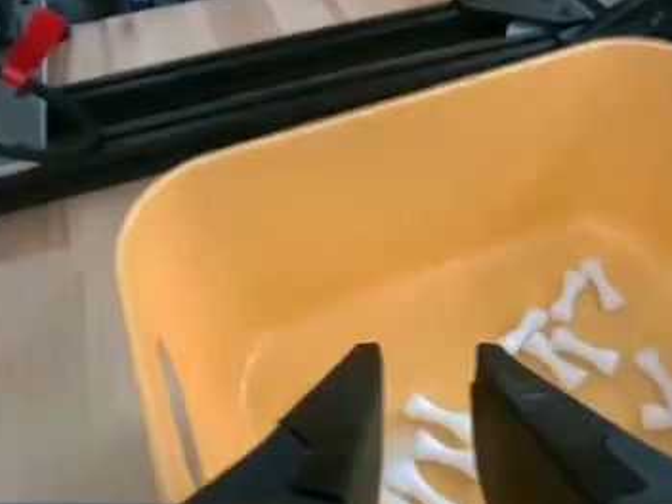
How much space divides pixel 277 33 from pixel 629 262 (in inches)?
10.66

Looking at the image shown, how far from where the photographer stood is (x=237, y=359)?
222 millimetres

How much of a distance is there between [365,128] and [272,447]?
0.150 metres

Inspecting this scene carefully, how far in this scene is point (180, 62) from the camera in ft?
1.177

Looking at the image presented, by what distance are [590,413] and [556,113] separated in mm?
177

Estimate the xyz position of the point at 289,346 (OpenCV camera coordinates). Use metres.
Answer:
(-0.017, 0.035, 0.232)

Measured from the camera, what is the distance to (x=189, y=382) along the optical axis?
179mm

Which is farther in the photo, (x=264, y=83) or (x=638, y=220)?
(x=264, y=83)

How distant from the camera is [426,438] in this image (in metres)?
0.201

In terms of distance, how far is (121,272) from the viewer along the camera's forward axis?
16.1 cm

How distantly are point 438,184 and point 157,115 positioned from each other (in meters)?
0.176

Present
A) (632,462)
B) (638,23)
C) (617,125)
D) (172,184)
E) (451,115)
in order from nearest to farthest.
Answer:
(632,462) < (172,184) < (451,115) < (617,125) < (638,23)

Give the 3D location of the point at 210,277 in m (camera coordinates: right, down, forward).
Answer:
(-0.040, 0.009, 0.205)

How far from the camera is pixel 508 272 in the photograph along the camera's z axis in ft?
0.807

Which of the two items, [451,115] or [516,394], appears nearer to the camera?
[516,394]

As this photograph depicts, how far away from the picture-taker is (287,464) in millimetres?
64

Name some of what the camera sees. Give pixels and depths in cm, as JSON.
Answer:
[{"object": "yellow plastic bin", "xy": [575, 205], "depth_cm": 25.7}]

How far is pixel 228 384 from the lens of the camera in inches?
8.45
